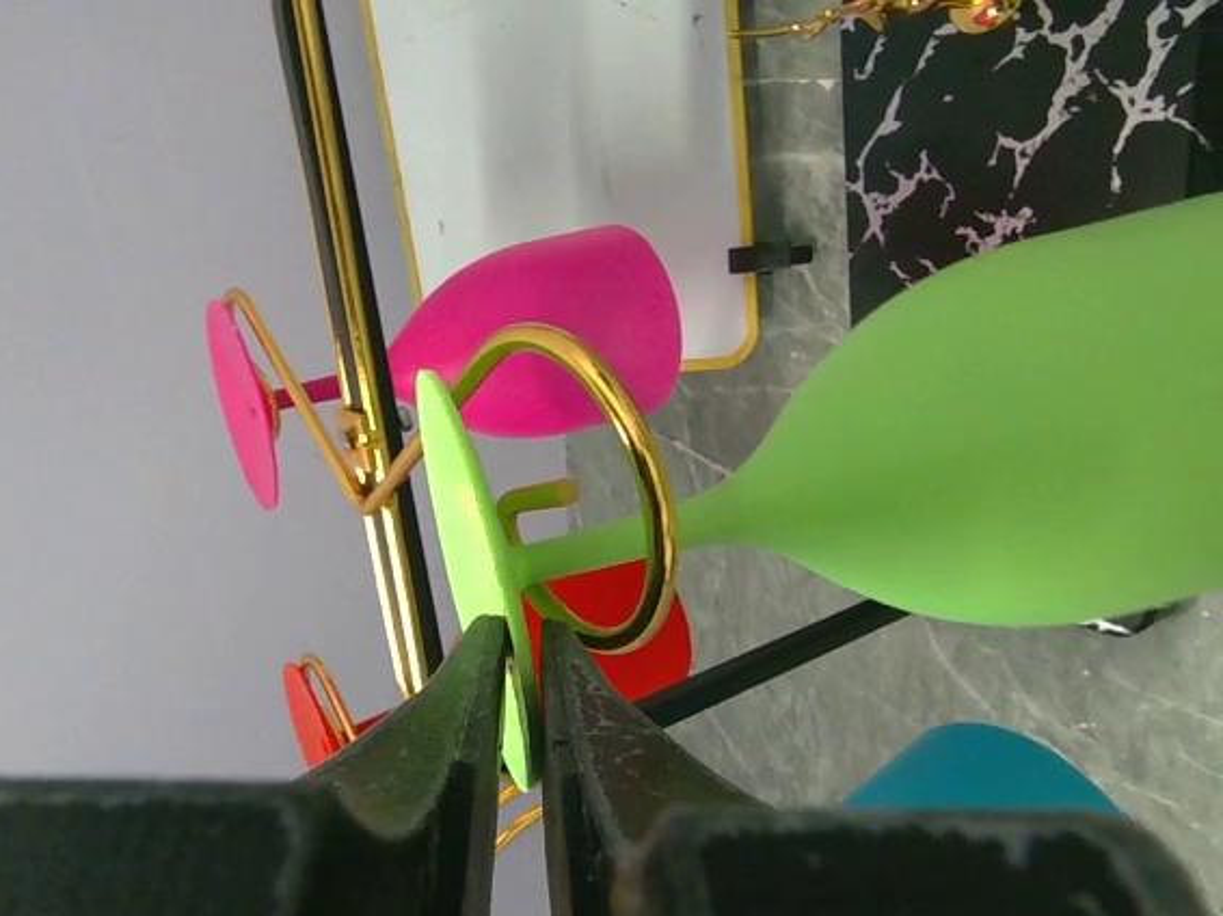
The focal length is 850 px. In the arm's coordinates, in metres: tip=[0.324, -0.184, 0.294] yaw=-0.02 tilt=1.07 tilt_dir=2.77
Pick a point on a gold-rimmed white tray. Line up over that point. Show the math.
Gold-rimmed white tray: at (539, 117)
Going straight down, the gripper lands: right of the picture
Gap right in the picture ≈ -0.332 m
Gap up in the picture ≈ 0.039 m
Picture right, in the arm's axes = (cos(yaw), sin(yaw)) = (cos(-0.02), sin(-0.02)) = (1.000, -0.020)
Picture up, in the arm's axes = (-sin(yaw), cos(yaw)) = (0.020, 1.000)
Move = gap right × picture right + gap up × picture up = -0.332 × (1.000, -0.020) + 0.039 × (0.020, 1.000) = (-0.331, 0.046) m
Goal = tip + move = (0.324, -0.184) + (-0.331, 0.046) = (-0.007, -0.138) m
Distance to move = √((-0.331)² + 0.046²) = 0.334 m
Lined up already (within 0.02 m)? 0.334 ≥ 0.02, so no
